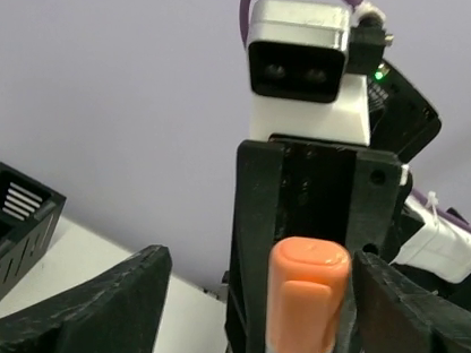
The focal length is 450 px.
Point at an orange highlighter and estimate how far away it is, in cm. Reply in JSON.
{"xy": [307, 267], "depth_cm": 12.1}
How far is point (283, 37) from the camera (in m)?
0.18
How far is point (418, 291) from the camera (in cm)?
10.5
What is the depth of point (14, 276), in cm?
62.6
